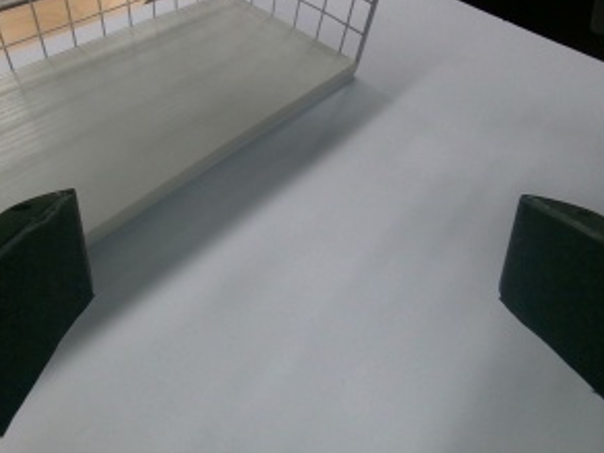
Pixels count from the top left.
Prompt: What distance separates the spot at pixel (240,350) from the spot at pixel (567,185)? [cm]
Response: 27.2 centimetres

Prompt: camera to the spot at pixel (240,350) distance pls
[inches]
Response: 8.6 inches

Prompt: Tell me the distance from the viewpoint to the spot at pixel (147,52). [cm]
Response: 33.1 centimetres

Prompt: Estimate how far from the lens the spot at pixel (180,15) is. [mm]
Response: 374 millimetres

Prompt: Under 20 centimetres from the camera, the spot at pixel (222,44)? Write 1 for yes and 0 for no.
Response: 0

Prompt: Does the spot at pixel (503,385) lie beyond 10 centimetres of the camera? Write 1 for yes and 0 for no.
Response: 1

